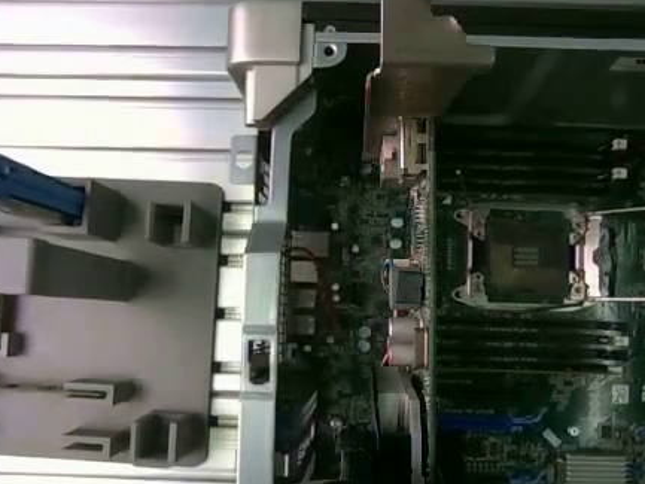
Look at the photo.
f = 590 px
nearer the camera? point [566, 407] or point [115, 15]
Options: point [566, 407] | point [115, 15]
point [566, 407]
the depth at point [42, 29]?
Options: 69.7 cm | 48.4 cm
48.4 cm
Can you tell how far point [633, 104] is from the camera?
Options: 20.9 cm | 36.0 cm
36.0 cm
For this image, determine the depth of point [547, 225].
Options: 40.4 cm | 19.6 cm
40.4 cm
Depth estimate for point [495, 128], please.
Options: 29.1 cm | 41.7 cm
41.7 cm
What's the distance to point [105, 180] from the camera position?
Options: 45.6 cm | 74.1 cm
45.6 cm
